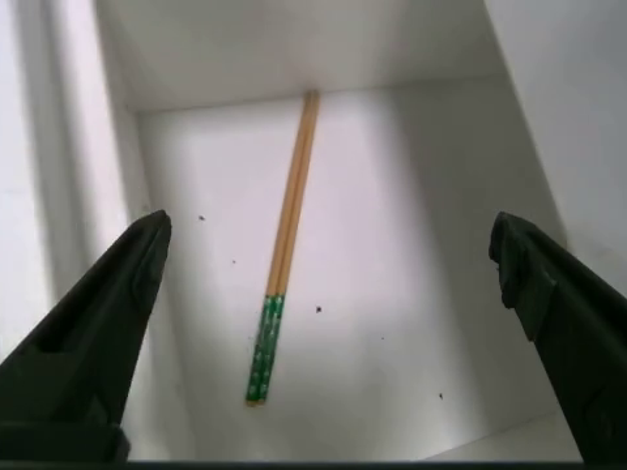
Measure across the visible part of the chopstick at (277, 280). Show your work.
Actual size ≈ 22.6 cm
Endpoints: (255, 405), (311, 91)
Size in the image = √((311 − 255)² + (405 − 91)²) = 319 px
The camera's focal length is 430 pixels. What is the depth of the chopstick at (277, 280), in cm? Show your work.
Depth = focal length × actual size / size in the image = 430 × 22.6 / 319 = 30.5 cm
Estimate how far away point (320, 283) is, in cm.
29.8
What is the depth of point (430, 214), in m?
0.320
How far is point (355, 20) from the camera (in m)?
0.257
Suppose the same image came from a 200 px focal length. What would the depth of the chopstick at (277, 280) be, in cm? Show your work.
Depth = focal length × actual size / size in the image = 200 × 22.6 / 319 = 14.2 cm
